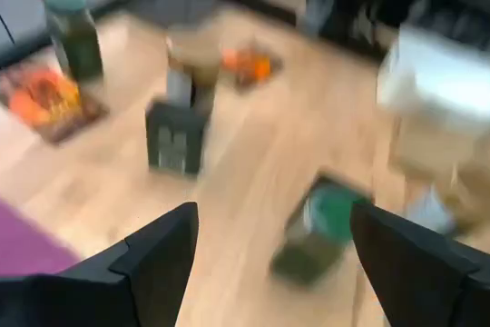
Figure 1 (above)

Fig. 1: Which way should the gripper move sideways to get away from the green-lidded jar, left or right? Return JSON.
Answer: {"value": "right"}
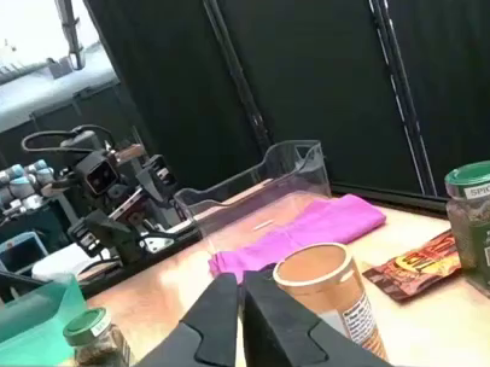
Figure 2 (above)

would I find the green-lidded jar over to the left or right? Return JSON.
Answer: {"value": "right"}
